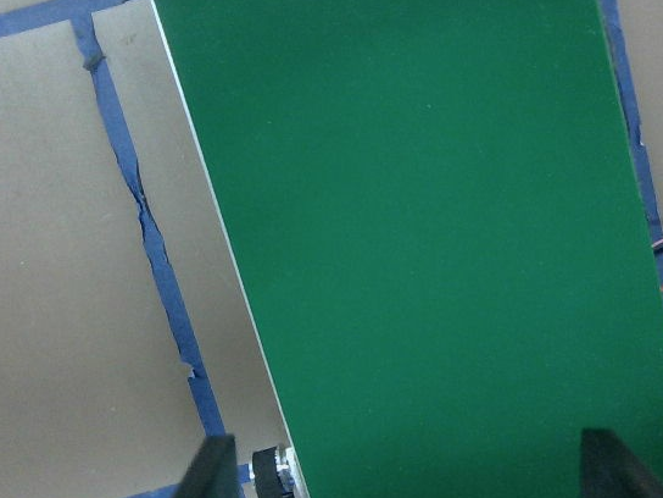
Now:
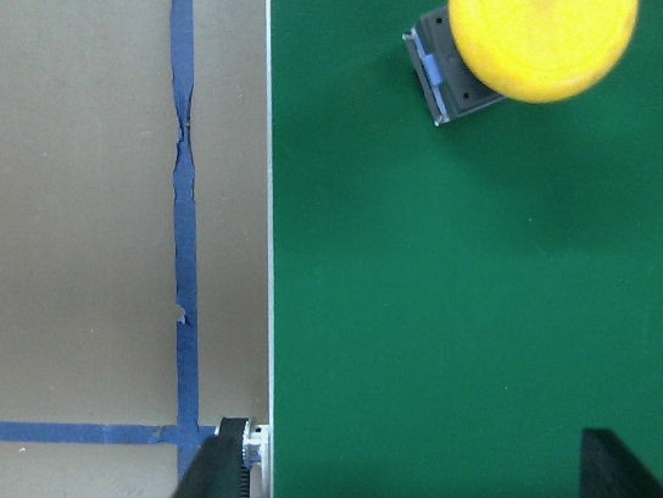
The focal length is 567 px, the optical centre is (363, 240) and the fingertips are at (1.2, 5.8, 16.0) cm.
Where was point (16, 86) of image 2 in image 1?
out of view
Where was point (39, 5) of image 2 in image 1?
out of view
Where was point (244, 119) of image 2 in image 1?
[192, 176]
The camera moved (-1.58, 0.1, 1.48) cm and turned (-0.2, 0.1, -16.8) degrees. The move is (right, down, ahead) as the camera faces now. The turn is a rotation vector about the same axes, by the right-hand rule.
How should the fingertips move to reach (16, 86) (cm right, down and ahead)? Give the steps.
Match in image 1: out of view, so can't triangulate
Depth ≈ 25.2 cm
Right of the camera = (x - centre x) · depth / focal length = (16 - 363) · 25.2 / 567 = -15.4 cm
Down from the camera = (y - centre y) · depth / focal length = (86 - 240) · 25.2 / 567 = -6.8 cm
Offset = (right, down, depth) - fingertips = (-15.4, -6.8, 25.2) - (1.2, 5.8, 16.0) = (-16.6, -12.6, 9.2) cm
Would the fingertips close on that exact spot? no
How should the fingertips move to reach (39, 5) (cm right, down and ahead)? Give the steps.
Match in image 1: out of view, so can't triangulate
Depth ≈ 24.7 cm
Right of the camera = (x - centre x) · depth / focal length = (39 - 363) · 24.7 / 567 = -14.1 cm
Down from the camera = (y - centre y) · depth / focal length = (5 - 240) · 24.7 / 567 = -10.2 cm
Offset = (right, down, depth) - fingertips = (-14.1, -10.2, 24.7) - (1.2, 5.8, 16.0) = (-15.3, -16.0, 8.7) cm
Would the fingertips close on that exact spot? no
